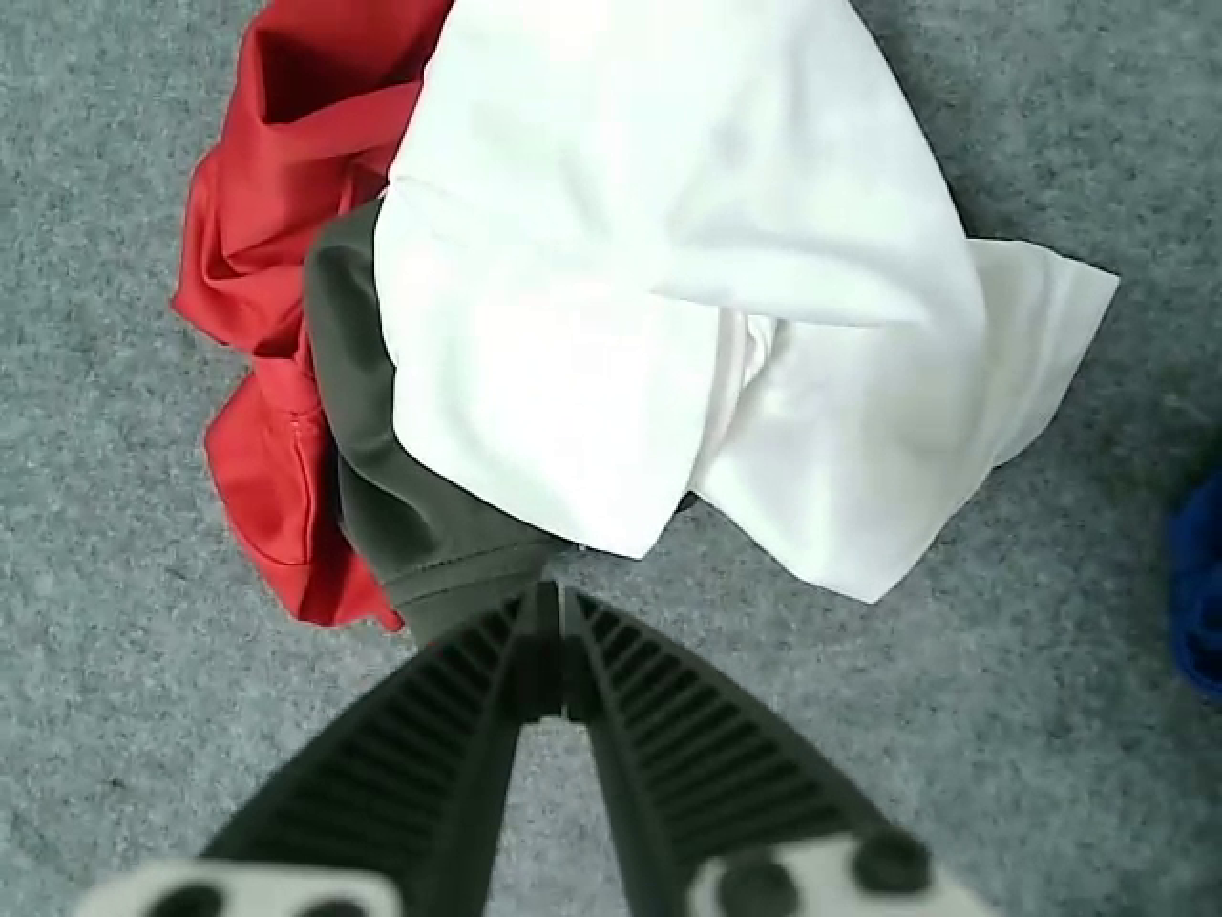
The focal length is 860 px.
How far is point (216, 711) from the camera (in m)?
0.311
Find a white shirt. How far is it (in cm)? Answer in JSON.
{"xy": [632, 287], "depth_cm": 18.8}
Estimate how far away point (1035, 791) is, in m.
0.261
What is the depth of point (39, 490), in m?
0.328
